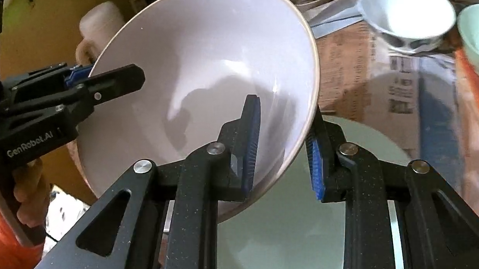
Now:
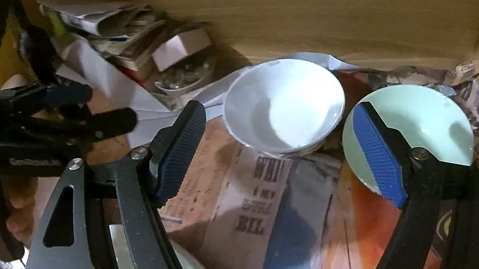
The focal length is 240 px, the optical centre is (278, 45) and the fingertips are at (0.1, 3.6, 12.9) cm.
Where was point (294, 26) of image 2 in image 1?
out of view
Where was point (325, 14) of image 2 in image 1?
out of view
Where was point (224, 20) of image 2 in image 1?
out of view
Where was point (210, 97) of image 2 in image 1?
[335, 11]
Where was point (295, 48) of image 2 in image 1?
out of view
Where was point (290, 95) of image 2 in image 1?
[407, 9]
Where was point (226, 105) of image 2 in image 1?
[363, 12]
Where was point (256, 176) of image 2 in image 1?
[393, 69]
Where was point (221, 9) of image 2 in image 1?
out of view
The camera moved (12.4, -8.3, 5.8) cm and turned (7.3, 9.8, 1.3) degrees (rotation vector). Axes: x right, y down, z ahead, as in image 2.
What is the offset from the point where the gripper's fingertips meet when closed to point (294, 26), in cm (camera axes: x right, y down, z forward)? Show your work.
In image 1: out of view, so can't triangulate
Depth by eye ≈ 34.7 cm
Right of the camera = (x - centre x) * depth / focal length = (294 - 278) * 34.7 / 240 = 2.3 cm
Down from the camera = (y - centre y) * depth / focal length = (26 - 45) * 34.7 / 240 = -2.7 cm
Offset = (right, down, depth) - fingertips = (2.3, -2.7, 34.7) - (0.1, 3.6, 12.9) = (2.2, -6.3, 21.8) cm
Would closing now pinch that exact spot? no
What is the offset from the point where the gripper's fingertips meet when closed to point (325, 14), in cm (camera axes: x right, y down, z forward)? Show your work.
In image 1: out of view, so can't triangulate
Depth by eye ≈ 32.4 cm
Right of the camera ≈ 6.5 cm
Down from the camera ≈ -4.2 cm
Offset = (right, down, depth) - fingertips = (6.5, -4.2, 32.4) - (0.1, 3.6, 12.9) = (6.4, -7.8, 19.5) cm
Would closing now pinch that exact spot? no
